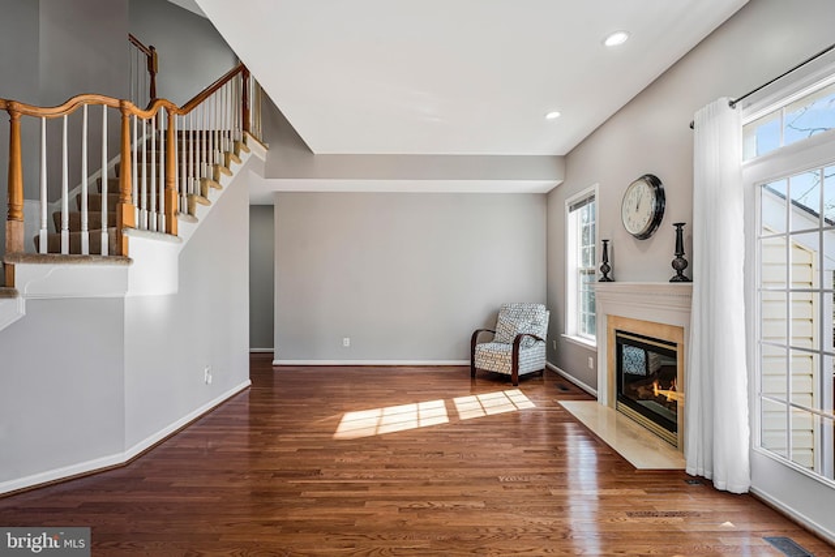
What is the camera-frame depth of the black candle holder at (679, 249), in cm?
281.6
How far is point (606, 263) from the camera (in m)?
3.975
